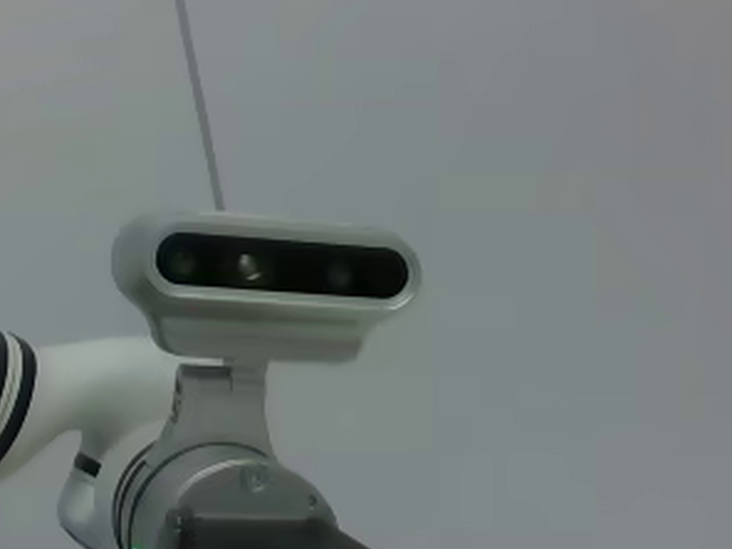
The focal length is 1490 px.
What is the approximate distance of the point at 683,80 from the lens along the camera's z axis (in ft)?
2.986

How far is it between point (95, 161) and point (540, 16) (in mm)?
274

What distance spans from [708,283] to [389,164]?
208 millimetres

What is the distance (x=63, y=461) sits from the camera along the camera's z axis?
0.838 m

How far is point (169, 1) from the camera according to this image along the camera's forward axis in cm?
85.5

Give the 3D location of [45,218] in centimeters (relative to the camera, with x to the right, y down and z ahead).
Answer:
(-18.2, -3.2, 84.6)

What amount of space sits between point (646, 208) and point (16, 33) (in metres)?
0.383

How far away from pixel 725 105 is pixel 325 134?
24.2 centimetres

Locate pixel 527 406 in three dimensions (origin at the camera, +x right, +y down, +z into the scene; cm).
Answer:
(9.7, 8.0, 90.1)

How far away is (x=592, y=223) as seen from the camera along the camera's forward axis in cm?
90.4

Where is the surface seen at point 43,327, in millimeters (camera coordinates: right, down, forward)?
(-184, 30, 847)

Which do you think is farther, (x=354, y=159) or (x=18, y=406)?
(x=354, y=159)

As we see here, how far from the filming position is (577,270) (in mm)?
903

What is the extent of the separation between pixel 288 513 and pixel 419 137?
44.0 centimetres

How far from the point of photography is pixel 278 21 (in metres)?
0.866

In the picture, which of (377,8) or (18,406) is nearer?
(18,406)

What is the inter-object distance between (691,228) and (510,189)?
0.373 feet

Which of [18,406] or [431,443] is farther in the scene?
[431,443]

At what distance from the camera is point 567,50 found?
0.897 m

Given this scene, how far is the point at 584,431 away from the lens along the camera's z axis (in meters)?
0.907

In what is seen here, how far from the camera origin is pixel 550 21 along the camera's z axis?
35.21 inches
